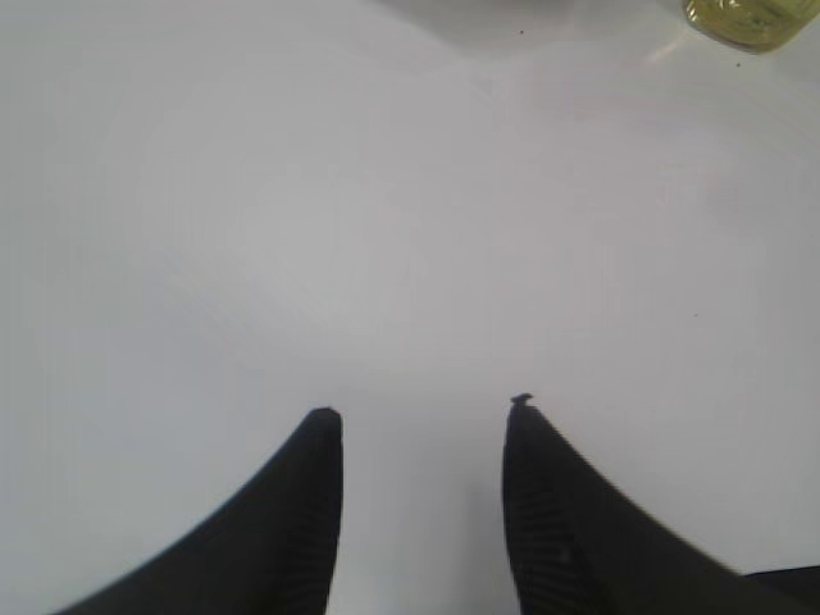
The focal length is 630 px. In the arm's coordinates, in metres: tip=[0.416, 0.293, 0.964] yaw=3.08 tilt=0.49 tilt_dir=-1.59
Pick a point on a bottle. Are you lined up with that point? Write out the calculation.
Bottle: at (750, 24)
Spot straight below the gripper: (424, 396)
Offset right in the image: about 0.165 m
Offset up in the image: about 0.188 m
Image right, in the arm's axes = (cos(yaw), sin(yaw)) = (cos(3.08), sin(3.08)) = (-0.998, 0.062)
Image up, in the arm's axes = (-sin(yaw), cos(yaw)) = (-0.062, -0.998)
Move = offset right * image right + offset up * image up = 0.165 * (-0.998, 0.062) + 0.188 * (-0.062, -0.998) = (-0.176, -0.177) m
New position = tip + move = (0.416, 0.293) + (-0.176, -0.177) = (0.240, 0.116) m
Distance to move = sqrt((-0.176)^2 + (-0.177)^2) = 0.250 m
Lined up (within 0.02 m)? 0.250 >= 0.02, so no
